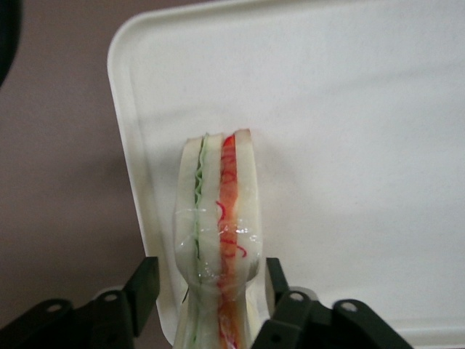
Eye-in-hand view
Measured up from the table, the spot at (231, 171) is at 0.045 m.
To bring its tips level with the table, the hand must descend 0.060 m.
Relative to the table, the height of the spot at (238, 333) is 0.083 m.
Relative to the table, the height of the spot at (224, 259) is 0.077 m.
